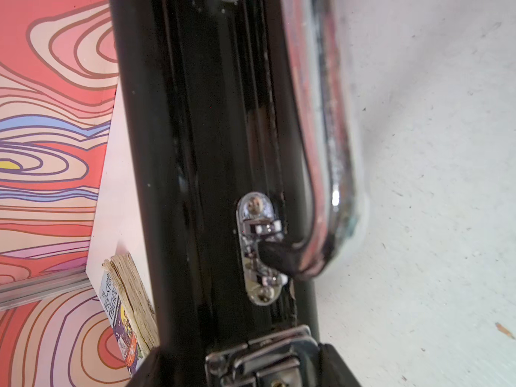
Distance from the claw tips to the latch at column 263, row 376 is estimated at 0.022 m.
